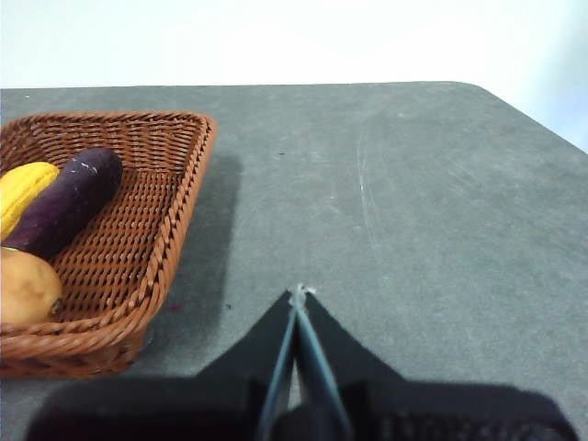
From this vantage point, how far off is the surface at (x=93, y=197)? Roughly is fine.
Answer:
Approximately 34 cm
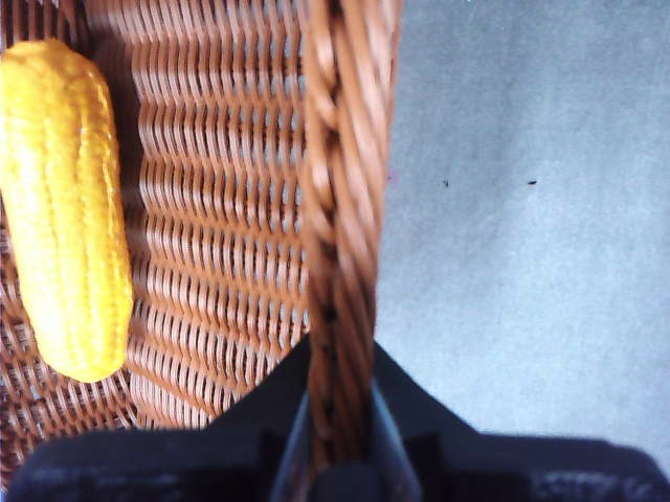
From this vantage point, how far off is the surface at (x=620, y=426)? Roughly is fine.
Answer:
Approximately 32 cm
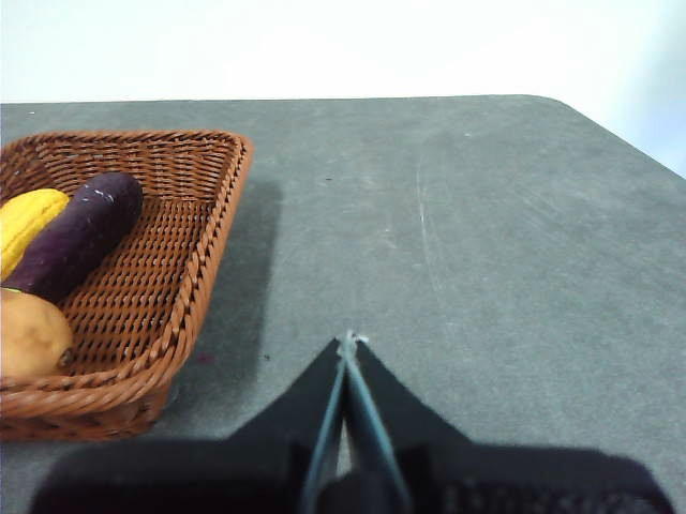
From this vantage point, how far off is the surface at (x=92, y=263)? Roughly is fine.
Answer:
Approximately 32 cm
